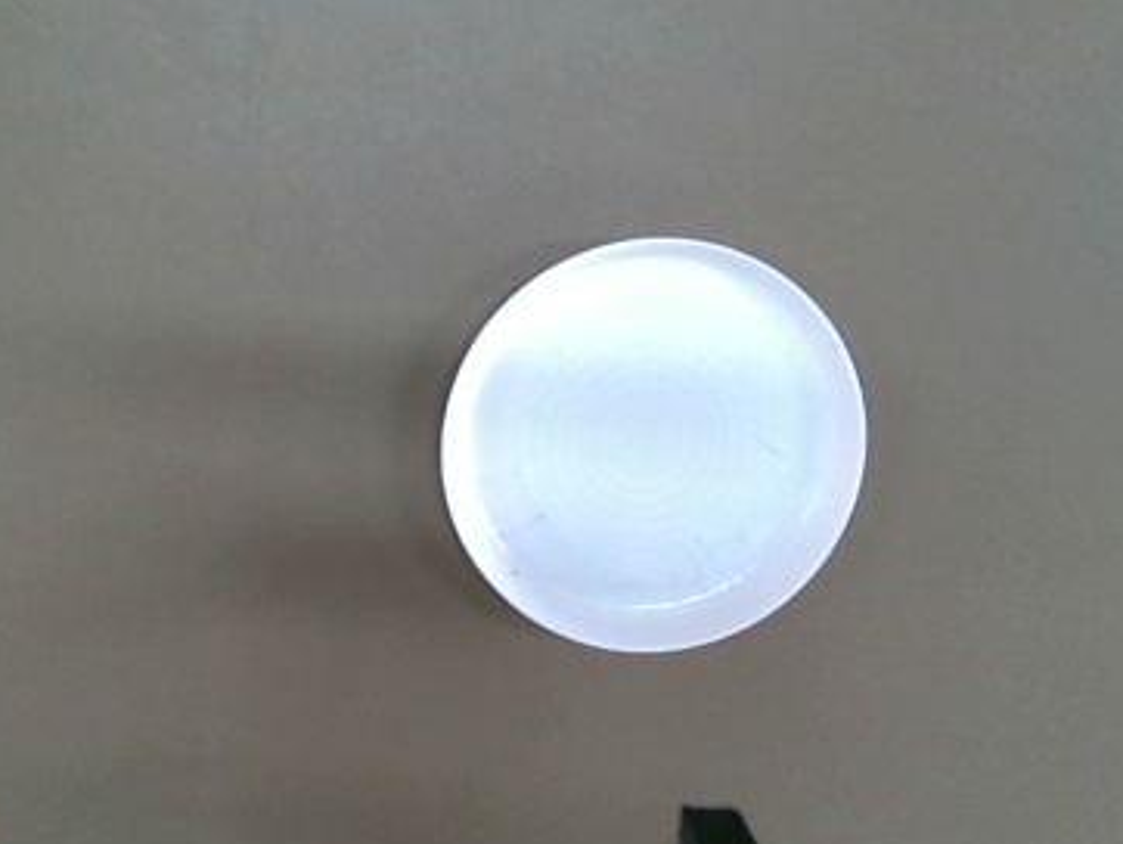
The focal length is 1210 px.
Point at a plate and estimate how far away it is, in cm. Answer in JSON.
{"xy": [653, 417], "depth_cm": 53.6}
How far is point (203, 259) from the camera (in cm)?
52.2
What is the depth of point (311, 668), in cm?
56.0
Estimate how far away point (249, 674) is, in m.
0.560
